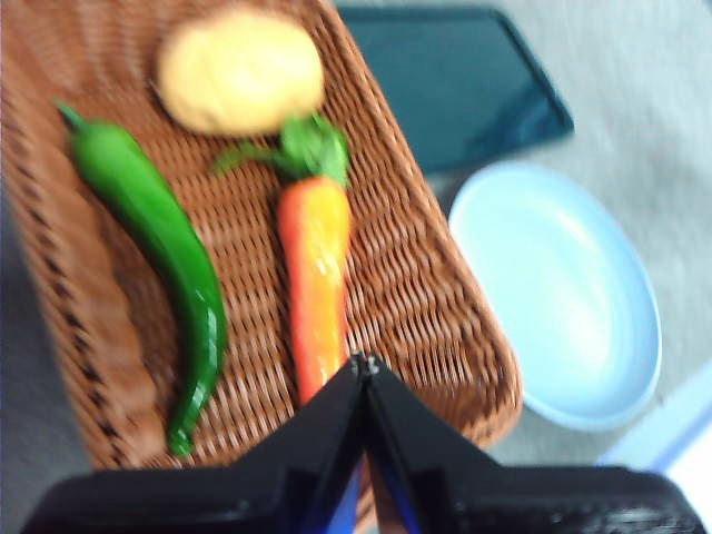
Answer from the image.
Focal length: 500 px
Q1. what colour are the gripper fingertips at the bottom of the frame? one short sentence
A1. The gripper fingertips are black.

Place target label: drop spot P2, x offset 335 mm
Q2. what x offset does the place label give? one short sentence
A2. The label gives an x offset of 335 mm.

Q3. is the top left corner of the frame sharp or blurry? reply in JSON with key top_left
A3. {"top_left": "blurry"}

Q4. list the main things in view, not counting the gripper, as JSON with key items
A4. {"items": ["woven basket", "green chilli pepper", "carrot", "potato", "dark rectangular tray", "light blue round plate"]}

Q5. Could you tell me how far apart the carrot at (314, 284) and the wicker basket at (445, 279) really are?
A5. 2.9 inches

Q6. So how far away from us is the wicker basket at (445, 279) in this picture?
A6. 11.2 inches

